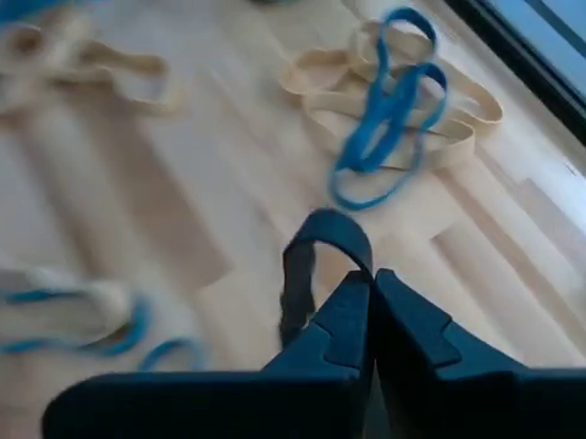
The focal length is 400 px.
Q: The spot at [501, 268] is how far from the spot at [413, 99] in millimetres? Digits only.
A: 155
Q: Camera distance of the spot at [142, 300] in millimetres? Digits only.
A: 280
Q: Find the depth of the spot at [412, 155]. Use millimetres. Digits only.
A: 324
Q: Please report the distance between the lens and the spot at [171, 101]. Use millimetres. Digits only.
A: 336
